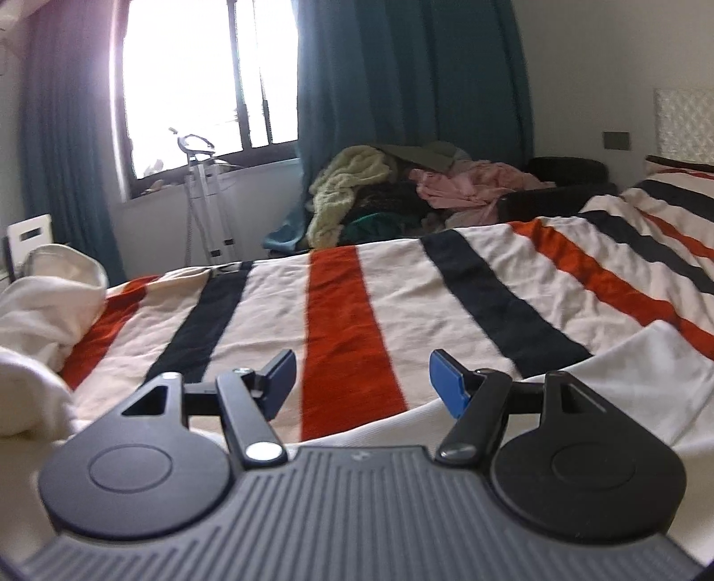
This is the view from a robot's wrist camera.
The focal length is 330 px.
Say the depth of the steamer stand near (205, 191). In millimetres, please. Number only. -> 1500
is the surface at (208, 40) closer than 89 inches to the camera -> yes
